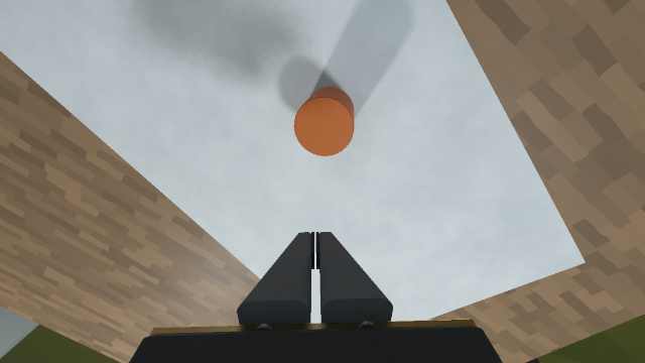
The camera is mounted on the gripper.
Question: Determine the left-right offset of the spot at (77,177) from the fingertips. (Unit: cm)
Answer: 31.2 cm to the left

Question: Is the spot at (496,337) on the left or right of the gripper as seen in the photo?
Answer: right

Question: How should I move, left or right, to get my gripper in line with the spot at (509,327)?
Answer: right

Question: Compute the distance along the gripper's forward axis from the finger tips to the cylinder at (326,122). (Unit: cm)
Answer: 9.9 cm

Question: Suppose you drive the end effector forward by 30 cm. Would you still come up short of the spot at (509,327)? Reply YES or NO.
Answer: NO

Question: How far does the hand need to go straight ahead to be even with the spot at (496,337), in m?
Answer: 0.125 m

